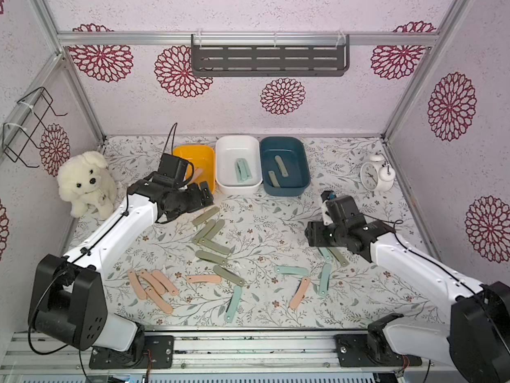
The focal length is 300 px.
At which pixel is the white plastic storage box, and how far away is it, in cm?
(239, 158), 115.5 cm
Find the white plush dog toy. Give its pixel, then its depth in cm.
(85, 181), 88.1 cm
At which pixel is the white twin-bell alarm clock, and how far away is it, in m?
(377, 177), 0.985 m
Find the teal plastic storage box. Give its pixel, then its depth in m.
(294, 152), 1.156 m
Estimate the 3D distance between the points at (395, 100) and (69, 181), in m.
1.164
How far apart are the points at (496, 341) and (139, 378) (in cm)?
70.9
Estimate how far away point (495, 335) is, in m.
0.412
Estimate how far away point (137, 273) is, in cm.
87.9
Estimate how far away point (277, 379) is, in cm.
72.3
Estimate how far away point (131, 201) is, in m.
0.573
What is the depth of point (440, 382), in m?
0.722
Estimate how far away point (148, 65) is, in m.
1.031
